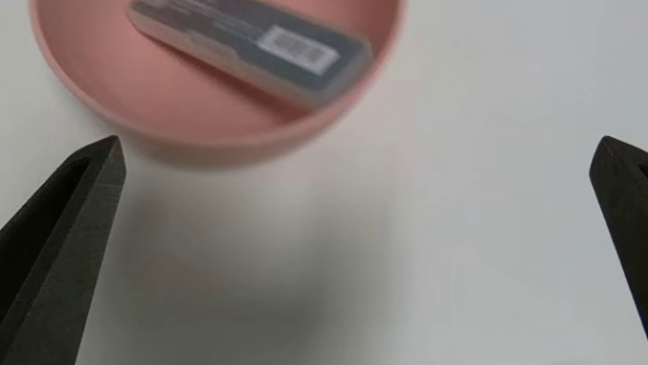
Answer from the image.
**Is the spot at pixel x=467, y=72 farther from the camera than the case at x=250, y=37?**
yes

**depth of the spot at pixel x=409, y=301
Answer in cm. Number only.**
28.1

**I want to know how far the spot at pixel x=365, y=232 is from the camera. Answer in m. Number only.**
0.292

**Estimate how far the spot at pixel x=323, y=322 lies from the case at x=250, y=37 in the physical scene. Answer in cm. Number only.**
12.6

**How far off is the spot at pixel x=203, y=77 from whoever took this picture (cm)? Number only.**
30.8

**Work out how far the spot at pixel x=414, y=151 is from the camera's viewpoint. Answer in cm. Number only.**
31.1

